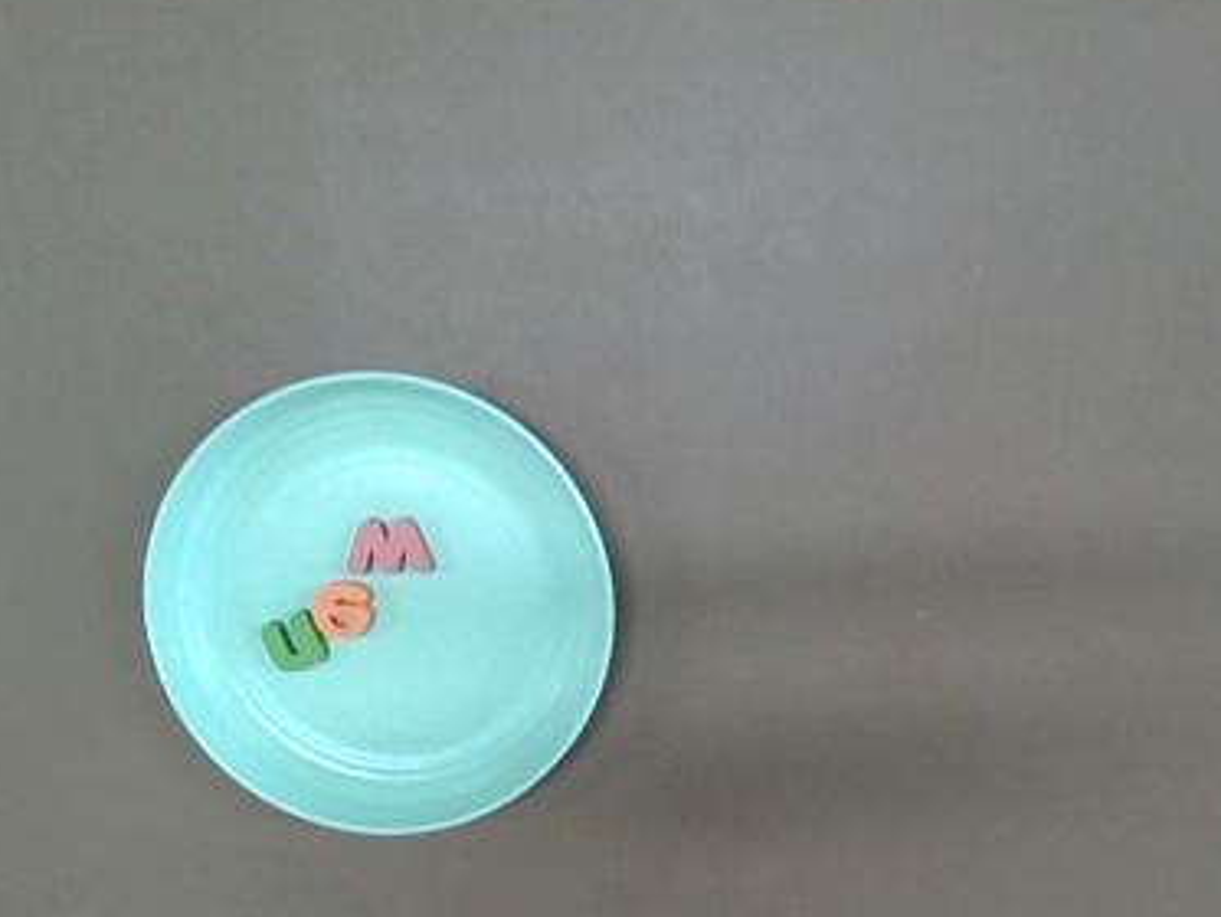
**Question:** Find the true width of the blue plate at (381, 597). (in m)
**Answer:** 0.198

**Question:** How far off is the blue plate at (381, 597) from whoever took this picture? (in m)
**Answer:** 0.551

